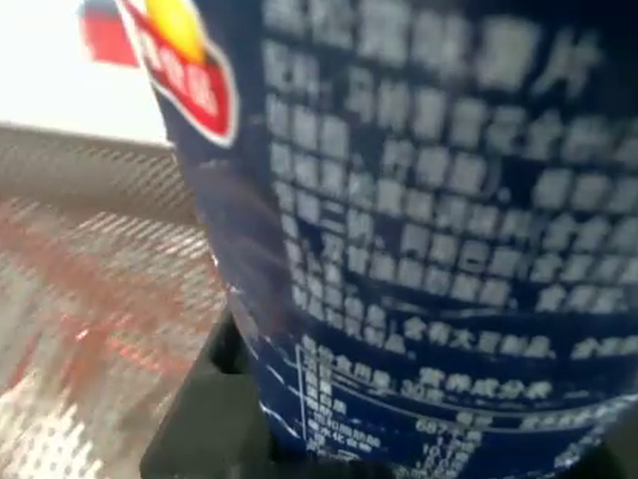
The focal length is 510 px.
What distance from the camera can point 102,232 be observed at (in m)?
0.455

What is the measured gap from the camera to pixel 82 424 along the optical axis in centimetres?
39.1

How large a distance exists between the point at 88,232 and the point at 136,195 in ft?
0.178

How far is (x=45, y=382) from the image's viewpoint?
407 millimetres

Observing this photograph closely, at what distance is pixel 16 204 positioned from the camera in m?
0.472

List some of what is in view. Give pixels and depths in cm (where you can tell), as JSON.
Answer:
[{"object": "brown perforated cart basket", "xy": [2, 305], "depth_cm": 43.6}, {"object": "dark blue cylindrical chip canister", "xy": [481, 197]}]

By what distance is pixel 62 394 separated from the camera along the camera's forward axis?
0.402 m

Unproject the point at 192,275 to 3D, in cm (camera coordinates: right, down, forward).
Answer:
(-10.4, 3.0, 43.7)

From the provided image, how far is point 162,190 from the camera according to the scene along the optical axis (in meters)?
0.444

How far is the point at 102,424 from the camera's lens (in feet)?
1.281

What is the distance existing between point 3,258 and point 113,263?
0.095 meters

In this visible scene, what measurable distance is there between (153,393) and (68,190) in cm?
19.4

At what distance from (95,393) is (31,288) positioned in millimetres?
110

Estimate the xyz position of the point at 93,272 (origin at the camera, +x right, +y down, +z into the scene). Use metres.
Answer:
(-0.188, 0.028, 0.443)

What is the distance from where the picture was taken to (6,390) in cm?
40.6
